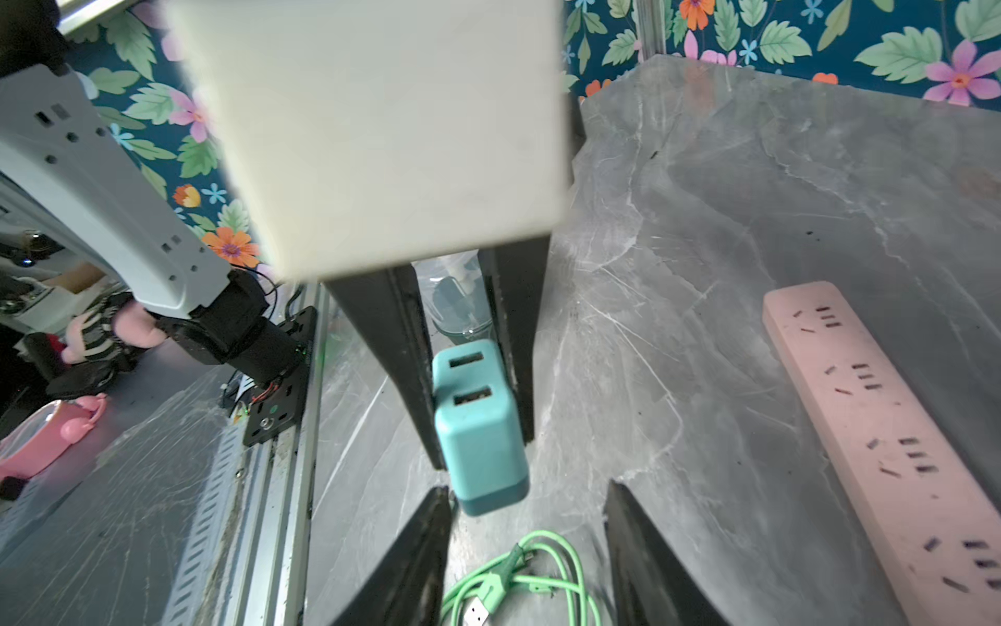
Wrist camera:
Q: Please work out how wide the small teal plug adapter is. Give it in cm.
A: About 2.5 cm.
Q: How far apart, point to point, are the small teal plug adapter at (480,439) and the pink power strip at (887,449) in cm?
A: About 22.1 cm.
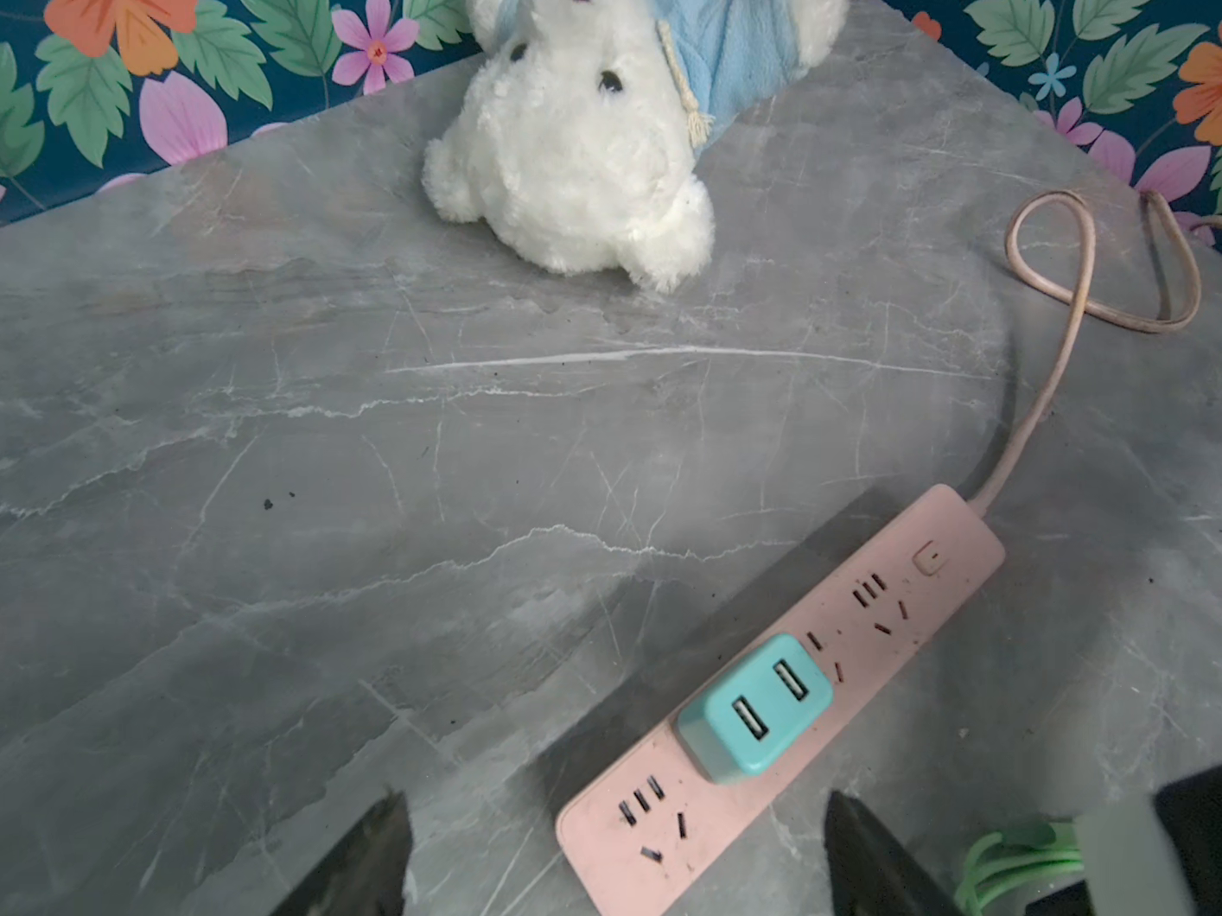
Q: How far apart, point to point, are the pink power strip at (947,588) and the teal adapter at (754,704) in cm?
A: About 13.0 cm.
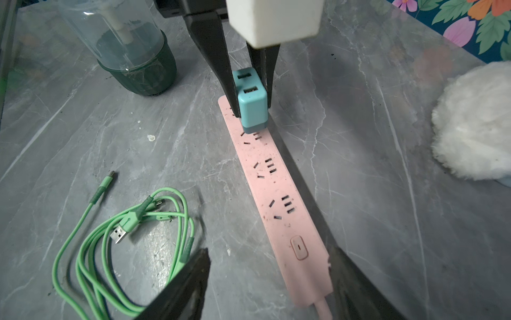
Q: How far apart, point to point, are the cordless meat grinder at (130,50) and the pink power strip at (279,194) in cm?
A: About 23.8 cm.
